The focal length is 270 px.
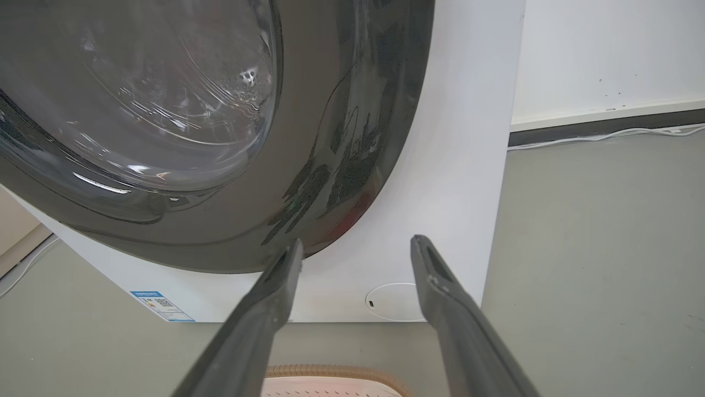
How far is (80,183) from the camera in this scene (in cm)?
27.2

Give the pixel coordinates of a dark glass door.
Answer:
(166,110)

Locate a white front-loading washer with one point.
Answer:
(457, 166)

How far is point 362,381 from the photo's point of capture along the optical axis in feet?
0.911

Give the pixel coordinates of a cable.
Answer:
(592, 138)
